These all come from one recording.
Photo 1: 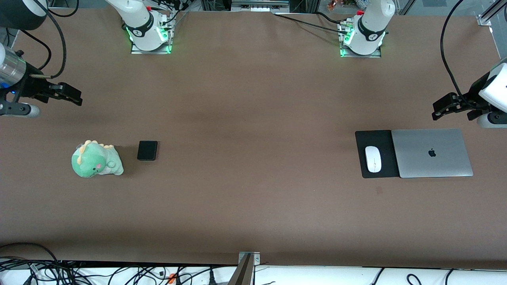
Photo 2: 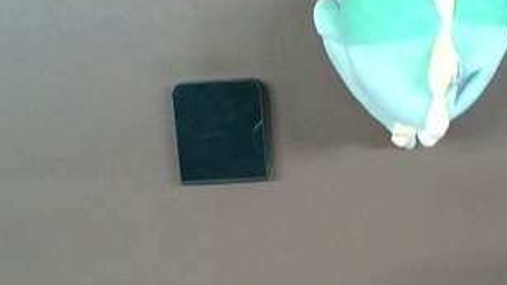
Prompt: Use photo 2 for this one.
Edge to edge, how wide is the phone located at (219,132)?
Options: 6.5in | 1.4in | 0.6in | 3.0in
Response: 3.0in

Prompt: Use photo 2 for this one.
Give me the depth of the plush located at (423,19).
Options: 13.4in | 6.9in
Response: 13.4in

